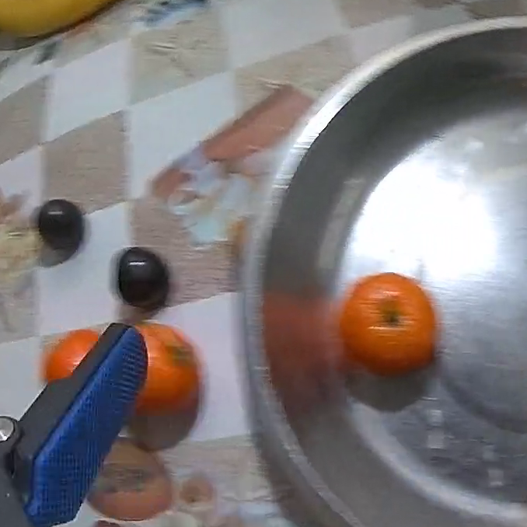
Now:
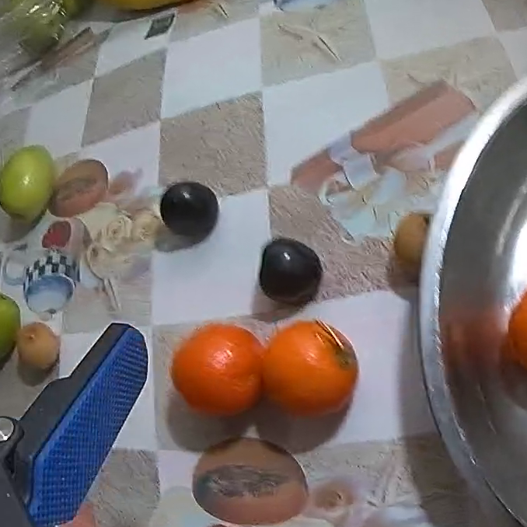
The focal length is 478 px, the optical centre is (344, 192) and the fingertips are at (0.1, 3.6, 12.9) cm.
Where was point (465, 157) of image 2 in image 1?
[292, 156]
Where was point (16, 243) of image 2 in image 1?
out of view
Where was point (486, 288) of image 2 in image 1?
[316, 285]
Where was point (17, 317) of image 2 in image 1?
out of view
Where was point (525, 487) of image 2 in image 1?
[366, 484]
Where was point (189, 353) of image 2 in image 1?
[55, 359]
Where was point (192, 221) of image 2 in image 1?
[65, 237]
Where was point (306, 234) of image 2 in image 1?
[162, 243]
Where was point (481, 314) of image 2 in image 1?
[312, 312]
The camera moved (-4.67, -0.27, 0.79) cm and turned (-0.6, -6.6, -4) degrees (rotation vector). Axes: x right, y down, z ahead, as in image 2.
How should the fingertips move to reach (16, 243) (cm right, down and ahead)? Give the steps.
In image 1: out of view, so can't triangulate
Depth by eye ≈ 26.3 cm
Right of the camera ≈ -21.9 cm
Down from the camera ≈ 3.4 cm
From the fingertips = (right, down, depth) − fingertips = (-21.9, 3.4, 26.3) − (0.1, 3.6, 12.9) = (-22.0, -0.2, 13.4) cm
Is that point where the fingertips would close? no
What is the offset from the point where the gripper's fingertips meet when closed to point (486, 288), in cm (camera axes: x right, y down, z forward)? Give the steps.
In image 1: (316, 285)
Lens distortion: small
Corrected for the turn = (316, 285) rotated by (0.6, 6.6, 4) degrees = (365, 279)
Shift in x = 365 − 486 = -121 px
Pixels from centre = 365 − 344 = 21 px
Depth = (focal length × move right − pixels from centre × move ahead) / shift = (478 × (-4.67) − 21 × 0.79) / (-121) = (-2232.26 − 16.59) / (-121) = -2248.85 / (-121) = 18.6 cm
Right of the camera ≈ 5.8 cm
Down from the camera ≈ 3.9 cm
From the fingertips = (right, down, depth) − fingertips = (5.8, 3.9, 18.6) − (0.1, 3.6, 12.9) = (5.7, 0.3, 5.7) cm
Is that point where the fingertips would close? no
